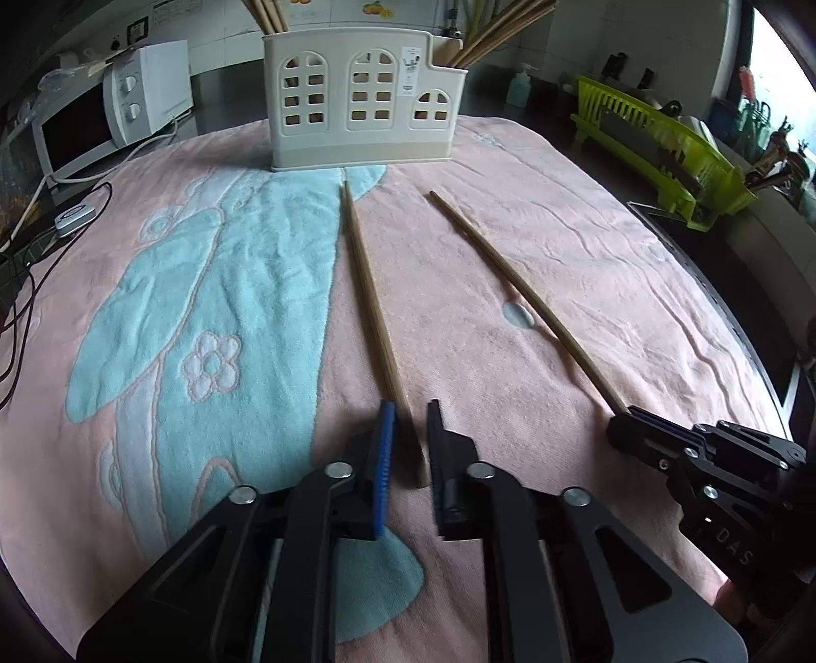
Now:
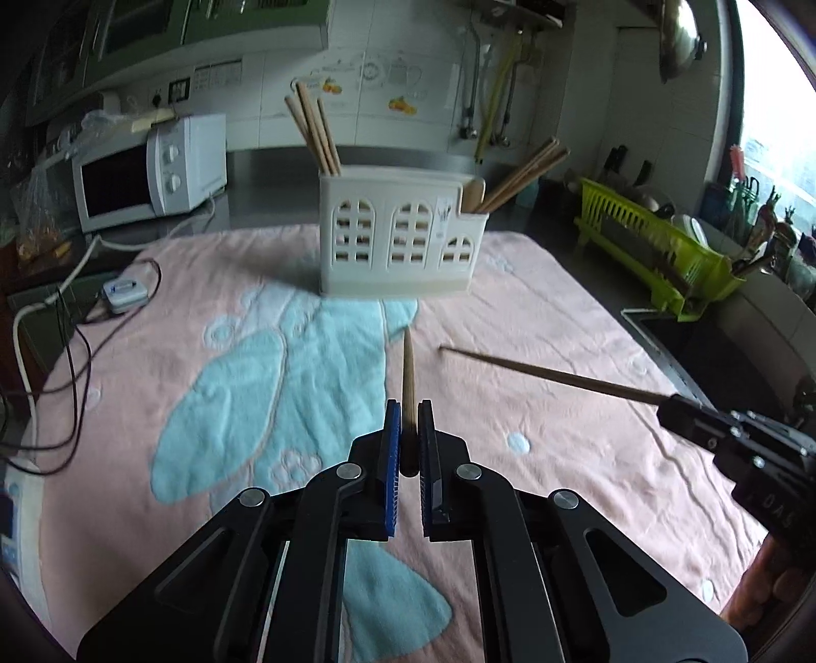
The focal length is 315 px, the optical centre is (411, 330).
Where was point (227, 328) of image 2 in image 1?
[165, 219]
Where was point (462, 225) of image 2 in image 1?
[435, 78]
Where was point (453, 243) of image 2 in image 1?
[425, 98]
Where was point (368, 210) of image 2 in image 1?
[319, 64]
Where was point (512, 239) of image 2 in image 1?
[501, 123]
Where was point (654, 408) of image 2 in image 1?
[679, 300]
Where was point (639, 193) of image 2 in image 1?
[642, 95]
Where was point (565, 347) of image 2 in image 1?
[569, 217]
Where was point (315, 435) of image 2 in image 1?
[238, 310]
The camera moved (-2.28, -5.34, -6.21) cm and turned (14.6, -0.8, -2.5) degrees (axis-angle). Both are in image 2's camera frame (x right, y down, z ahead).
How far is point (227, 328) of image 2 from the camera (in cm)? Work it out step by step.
Match in image 1: (165, 219)
Lens distortion: too large to triangulate
Estimated depth ≈ 29.4 cm
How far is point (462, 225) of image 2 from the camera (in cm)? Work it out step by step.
Match in image 1: (435, 78)
Lens distortion: too large to triangulate
Estimated depth ≈ 34.3 cm
